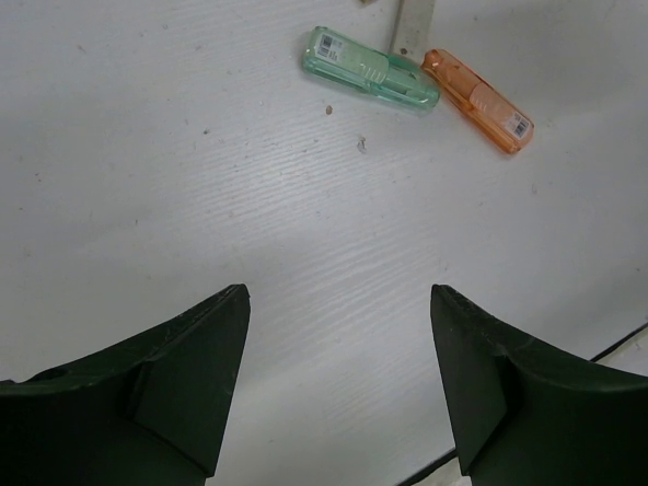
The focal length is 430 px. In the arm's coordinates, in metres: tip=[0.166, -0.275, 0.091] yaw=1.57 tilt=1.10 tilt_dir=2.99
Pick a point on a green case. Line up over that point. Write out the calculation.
Green case: pixel (370, 70)
Spot straight below the gripper: (299, 306)
Error right in the picture ≈ 0.037 m
Error up in the picture ≈ 0.134 m
Picture right, in the arm's axes = (cos(yaw), sin(yaw)) = (cos(1.57), sin(1.57)) = (0.001, 1.000)
Picture up, in the arm's axes = (-sin(yaw), cos(yaw)) = (-1.000, 0.001)
Move = error right · picture right + error up · picture up = 0.037 · (0.001, 1.000) + 0.134 · (-1.000, 0.001) = (-0.134, 0.037) m
New position = tip + move = (0.166, -0.275) + (-0.134, 0.037) = (0.032, -0.238) m
Distance to move = √((-0.134)² + 0.037²) = 0.139 m
Already lined up (within 0.02 m)? 0.139 ≥ 0.02, so no
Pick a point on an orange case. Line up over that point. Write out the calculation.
Orange case: pixel (479, 101)
Spot straight below the gripper: (299, 306)
Error right in the picture ≈ 0.108 m
Error up in the picture ≈ 0.126 m
Picture right, in the arm's axes = (cos(yaw), sin(yaw)) = (cos(1.57), sin(1.57)) = (0.001, 1.000)
Picture up, in the arm's axes = (-sin(yaw), cos(yaw)) = (-1.000, 0.001)
Move = error right · picture right + error up · picture up = 0.108 · (0.001, 1.000) + 0.126 · (-1.000, 0.001) = (-0.126, 0.108) m
New position = tip + move = (0.166, -0.275) + (-0.126, 0.108) = (0.040, -0.167) m
Distance to move = √((-0.126)² + 0.108²) = 0.166 m
Already lined up (within 0.02 m)? 0.166 ≥ 0.02, so no
